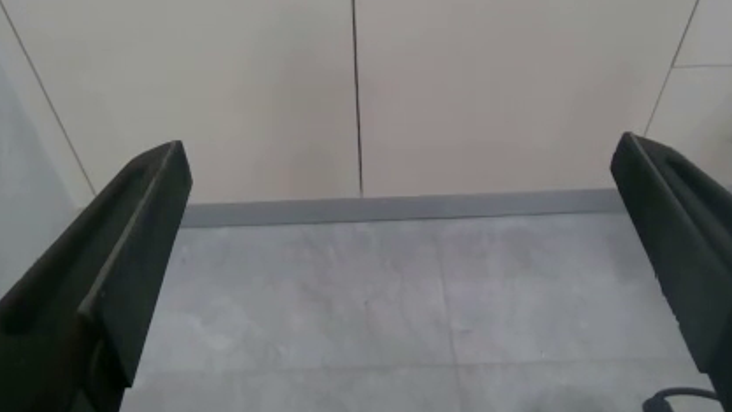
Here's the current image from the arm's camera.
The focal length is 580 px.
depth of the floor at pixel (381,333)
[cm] Approximately 88.1 cm.
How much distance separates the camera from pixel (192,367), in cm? I'd say 84.5 cm.
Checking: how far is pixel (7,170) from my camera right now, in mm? About 710 mm.
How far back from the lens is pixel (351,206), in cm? Around 100.1 cm.
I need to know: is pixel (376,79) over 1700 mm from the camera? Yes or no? no
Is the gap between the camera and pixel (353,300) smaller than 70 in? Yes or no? yes
